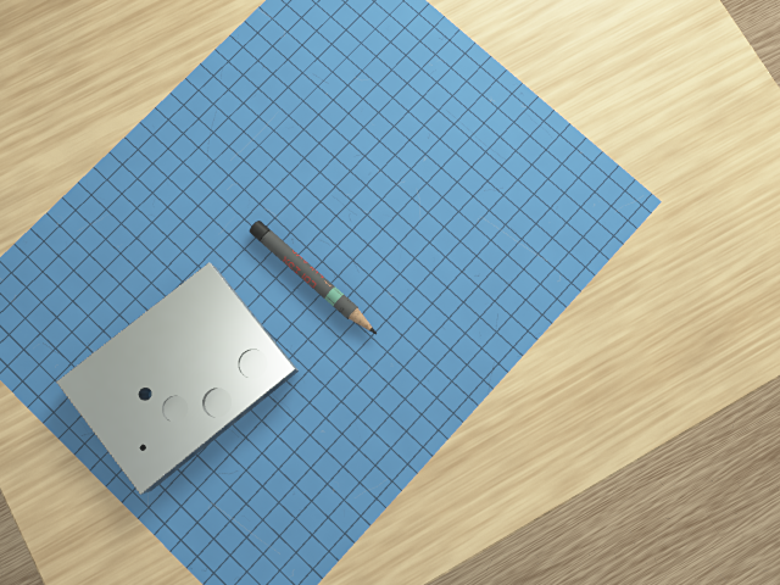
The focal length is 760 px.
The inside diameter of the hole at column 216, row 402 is 2.2 cm.
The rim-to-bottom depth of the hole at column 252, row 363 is 0.7 cm.
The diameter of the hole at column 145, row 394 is 1.0 cm.
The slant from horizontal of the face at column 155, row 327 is 0°.
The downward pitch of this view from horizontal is 81°.
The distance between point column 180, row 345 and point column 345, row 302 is 12.9 cm.
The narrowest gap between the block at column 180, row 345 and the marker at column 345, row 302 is 3.9 cm.
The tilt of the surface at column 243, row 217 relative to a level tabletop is 0°.
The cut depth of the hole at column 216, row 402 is 0.8 cm.
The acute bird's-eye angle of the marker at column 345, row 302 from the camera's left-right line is 41°.
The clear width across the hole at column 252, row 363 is 2.2 cm.
